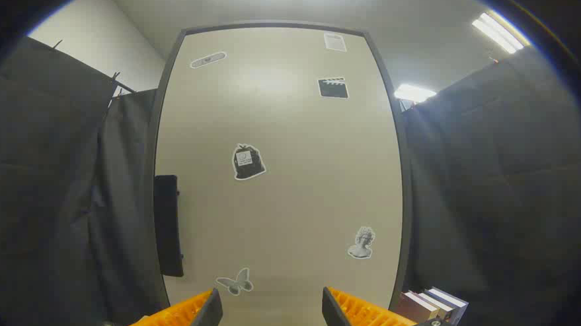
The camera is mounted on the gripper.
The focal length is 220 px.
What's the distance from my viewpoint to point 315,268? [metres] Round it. 0.26 metres.
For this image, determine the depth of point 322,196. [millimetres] 275 millimetres.
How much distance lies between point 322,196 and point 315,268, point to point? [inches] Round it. 4 inches.
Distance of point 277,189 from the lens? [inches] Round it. 11 inches.
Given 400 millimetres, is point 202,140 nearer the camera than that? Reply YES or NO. YES.
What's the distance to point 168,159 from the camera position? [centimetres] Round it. 27 centimetres.
